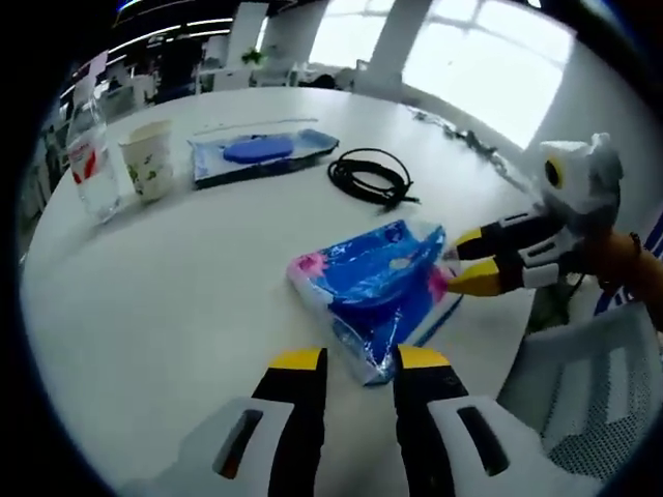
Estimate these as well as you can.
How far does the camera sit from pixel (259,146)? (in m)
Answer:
0.270 m
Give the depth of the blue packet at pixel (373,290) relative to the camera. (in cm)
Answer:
14.7 cm
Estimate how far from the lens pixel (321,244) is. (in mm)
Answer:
195 mm
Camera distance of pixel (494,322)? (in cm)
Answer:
19.2 cm
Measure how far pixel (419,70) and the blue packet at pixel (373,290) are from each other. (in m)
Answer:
2.940 m
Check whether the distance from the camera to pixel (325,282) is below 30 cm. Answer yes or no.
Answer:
Yes
